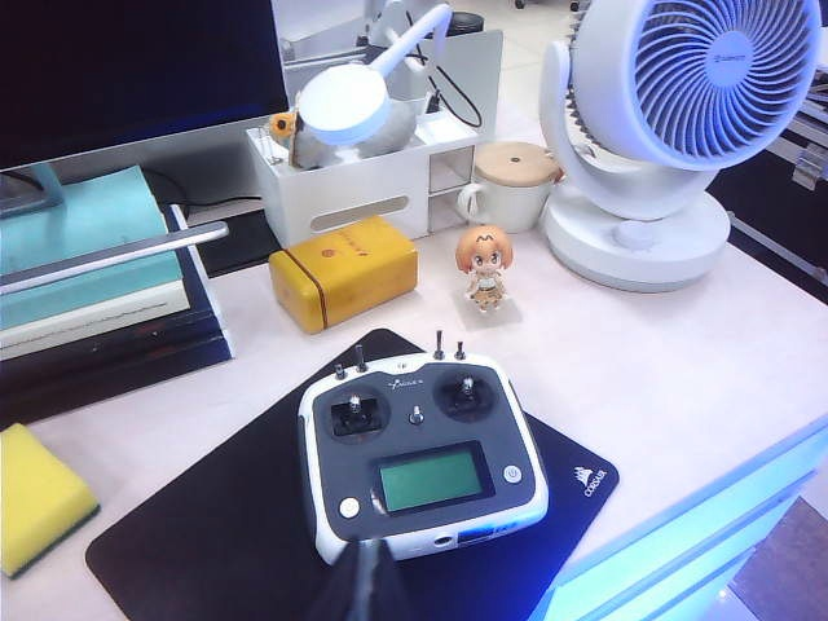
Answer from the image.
Which sits closer to the frame's left border: the sponge or the controller?
Answer: the sponge
To push the sponge off the nearer of the photo's left and right edges, which side of it do I poke, left or right?
Answer: right
